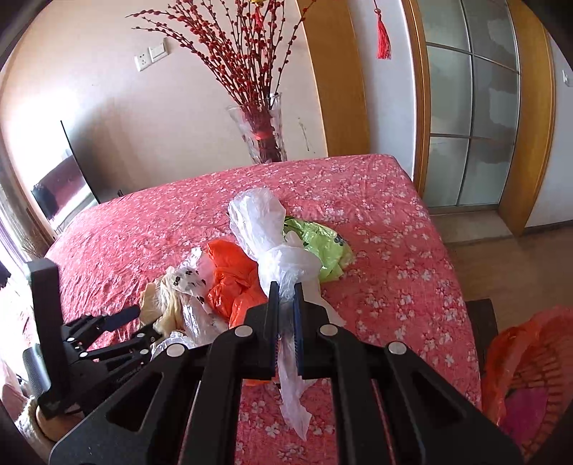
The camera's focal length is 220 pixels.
Operator: How much distance separates the camera from the surface at x=101, y=238? No need to be exact.
Robot: 16 inches
Operator: please estimate depth for the surface at x=164, y=240
No need to be exact.
Robot: 13 inches
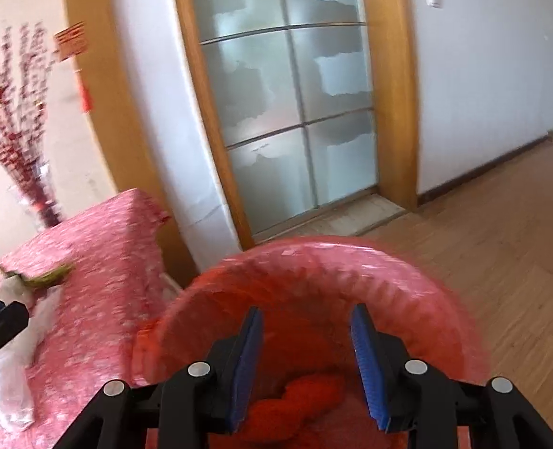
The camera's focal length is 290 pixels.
Operator: How much distance separates the camera from the surface at x=116, y=244? No need to be exact.
Robot: 15 inches
Operator: please estimate depth for the surface at x=253, y=49
No need to be exact.
Robot: 46 inches
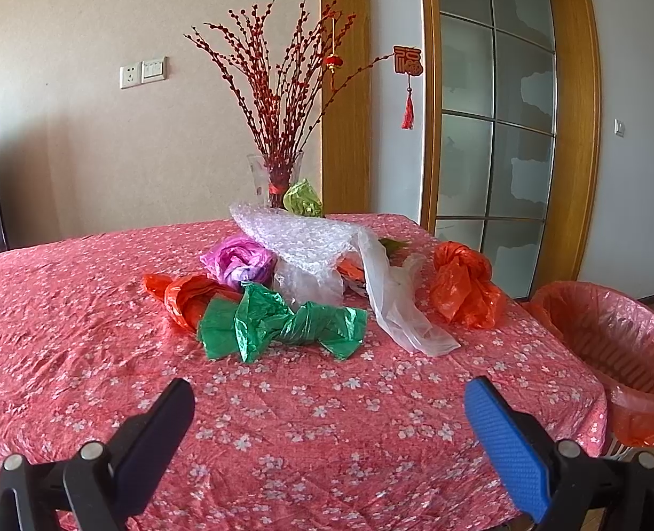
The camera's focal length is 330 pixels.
Operator: How much distance separates the camera from the surface at x=357, y=443? No need to be exact.
Robot: 7 inches
Operator: please estimate depth for the surface at x=530, y=335
No need to be exact.
Robot: 11 inches
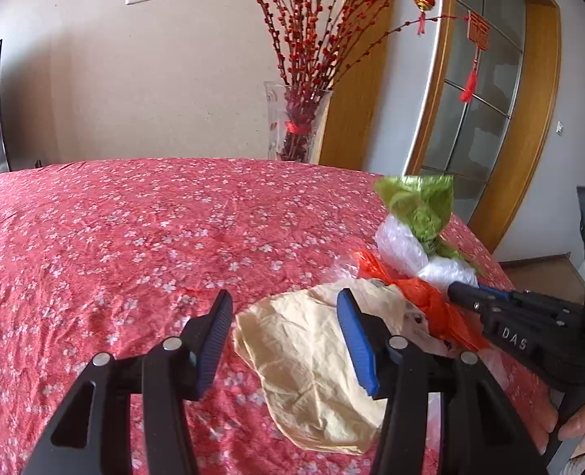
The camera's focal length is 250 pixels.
Operator: How much distance separates the camera from the surface at x=309, y=250? No need to be exact.
Robot: 10 inches
Operator: please estimate depth for the surface at x=293, y=392
No need to be exact.
Robot: 5 inches
